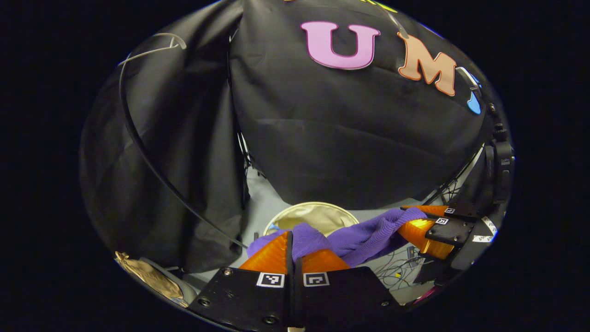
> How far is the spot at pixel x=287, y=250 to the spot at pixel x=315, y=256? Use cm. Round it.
around 2 cm
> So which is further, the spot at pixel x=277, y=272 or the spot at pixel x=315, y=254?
the spot at pixel x=315, y=254
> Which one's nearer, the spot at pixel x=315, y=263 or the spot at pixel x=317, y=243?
the spot at pixel x=315, y=263
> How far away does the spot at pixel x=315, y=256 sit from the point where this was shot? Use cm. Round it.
around 9 cm
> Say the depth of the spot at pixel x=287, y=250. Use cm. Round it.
around 10 cm
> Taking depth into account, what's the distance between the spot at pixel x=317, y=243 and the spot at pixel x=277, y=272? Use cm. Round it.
around 5 cm
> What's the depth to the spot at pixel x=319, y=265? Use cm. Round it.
around 8 cm
